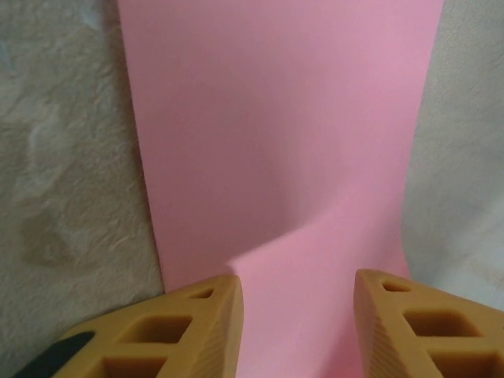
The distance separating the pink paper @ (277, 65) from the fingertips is 5.5 centimetres.
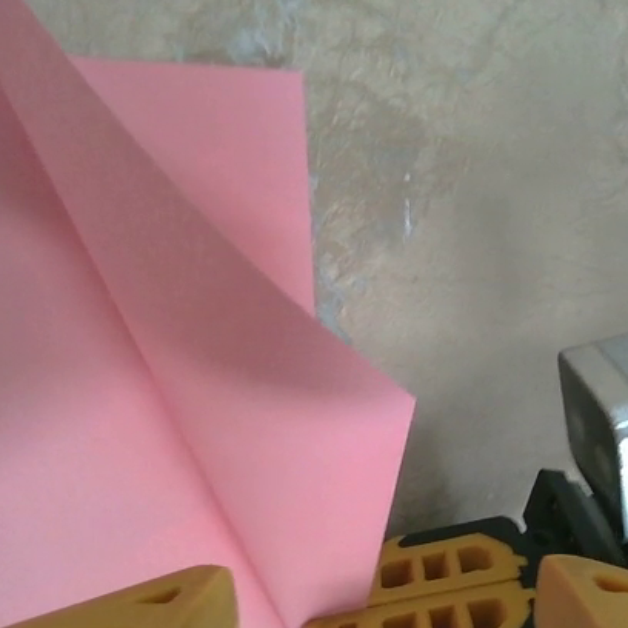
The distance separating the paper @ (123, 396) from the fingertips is 7.0 centimetres.
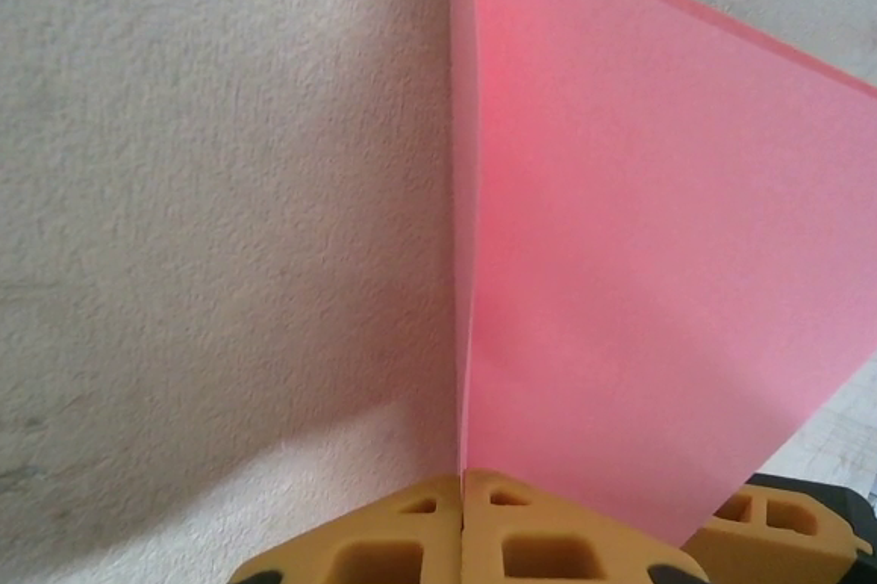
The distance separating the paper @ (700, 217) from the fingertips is 7.2 centimetres.
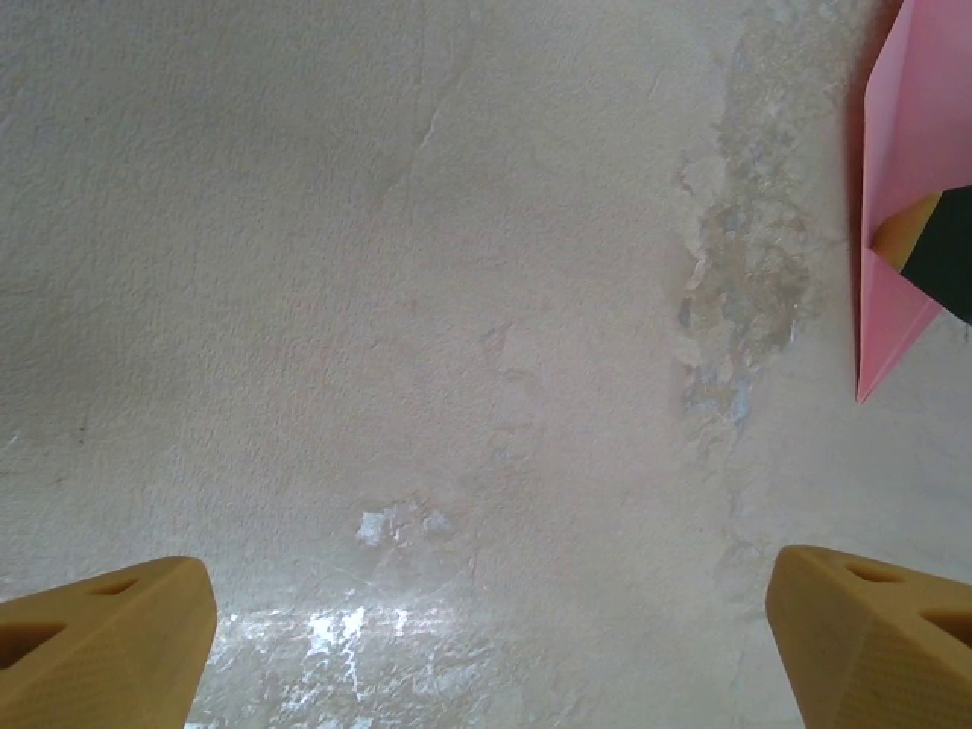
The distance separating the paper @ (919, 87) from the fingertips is 32.3 centimetres.
